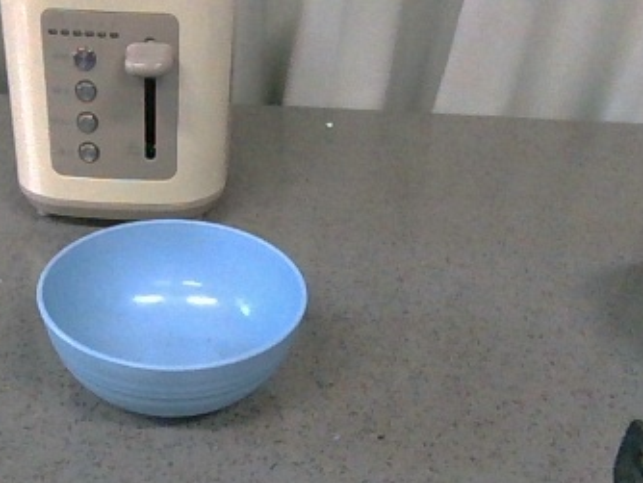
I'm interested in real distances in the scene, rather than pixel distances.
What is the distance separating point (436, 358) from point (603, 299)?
143mm

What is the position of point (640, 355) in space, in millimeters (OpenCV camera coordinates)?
(182, 66, 467)

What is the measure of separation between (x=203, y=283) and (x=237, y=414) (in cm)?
9.1

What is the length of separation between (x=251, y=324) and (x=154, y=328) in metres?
0.056

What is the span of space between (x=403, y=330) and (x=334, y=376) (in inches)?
2.59

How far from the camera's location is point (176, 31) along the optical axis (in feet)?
1.528

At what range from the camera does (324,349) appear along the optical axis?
44.1 centimetres

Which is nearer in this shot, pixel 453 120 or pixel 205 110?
pixel 205 110

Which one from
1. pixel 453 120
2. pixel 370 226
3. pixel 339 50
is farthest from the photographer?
pixel 453 120

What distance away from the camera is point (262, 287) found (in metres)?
0.423

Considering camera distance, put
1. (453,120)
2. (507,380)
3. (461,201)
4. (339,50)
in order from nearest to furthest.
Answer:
(507,380) → (461,201) → (339,50) → (453,120)

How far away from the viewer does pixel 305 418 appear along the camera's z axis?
0.386 m

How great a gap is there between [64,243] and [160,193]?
7.6 centimetres

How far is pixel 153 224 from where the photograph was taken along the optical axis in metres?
0.434

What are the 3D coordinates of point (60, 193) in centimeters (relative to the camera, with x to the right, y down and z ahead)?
(-17.8, -3.3, 51.0)

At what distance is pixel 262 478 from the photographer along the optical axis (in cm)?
34.6

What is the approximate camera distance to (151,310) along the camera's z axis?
43.5 cm

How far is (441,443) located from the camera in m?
0.381

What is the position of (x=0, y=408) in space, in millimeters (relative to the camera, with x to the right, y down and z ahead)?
(-160, 84, 364)

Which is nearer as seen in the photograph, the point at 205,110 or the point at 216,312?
the point at 216,312

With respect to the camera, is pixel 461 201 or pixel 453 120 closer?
pixel 461 201

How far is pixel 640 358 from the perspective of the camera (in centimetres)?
46.5

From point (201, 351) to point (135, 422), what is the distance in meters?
0.065
